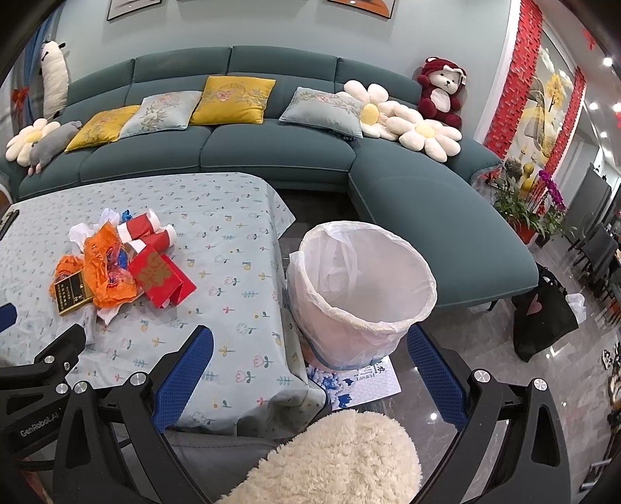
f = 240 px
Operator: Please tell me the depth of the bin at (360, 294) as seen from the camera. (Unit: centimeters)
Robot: The camera is 55.6 centimeters from the bin at (360, 294).
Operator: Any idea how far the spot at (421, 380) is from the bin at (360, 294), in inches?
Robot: approx 18.3 inches
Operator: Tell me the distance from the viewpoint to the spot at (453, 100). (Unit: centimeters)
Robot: The depth is 133.1 centimeters.
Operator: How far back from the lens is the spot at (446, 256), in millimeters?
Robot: Depth: 590 millimeters.
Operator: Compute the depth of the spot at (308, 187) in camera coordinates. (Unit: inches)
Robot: Roughly 43.4 inches from the viewpoint.
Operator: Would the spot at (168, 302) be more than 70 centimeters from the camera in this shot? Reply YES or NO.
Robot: NO
